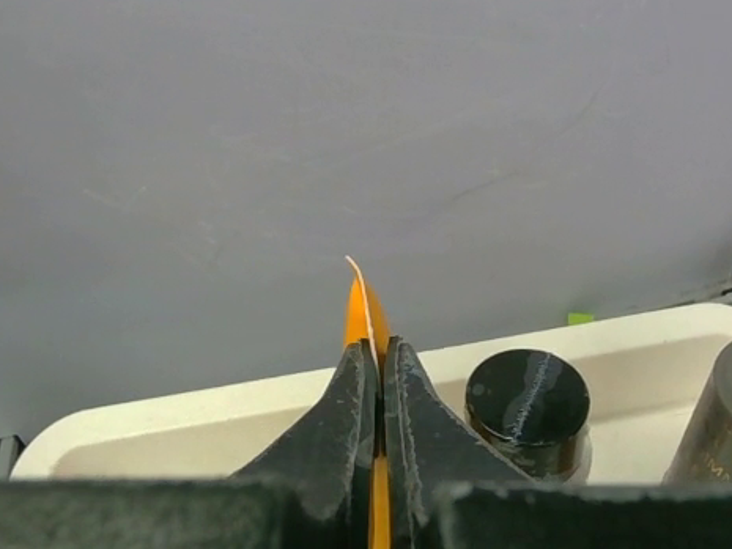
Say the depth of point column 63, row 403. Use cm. 57.9 centimetres or so.
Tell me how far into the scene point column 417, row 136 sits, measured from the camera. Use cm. About 49.5 centimetres.
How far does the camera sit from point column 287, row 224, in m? About 0.518 metres from the camera.
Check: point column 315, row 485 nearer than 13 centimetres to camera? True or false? True.
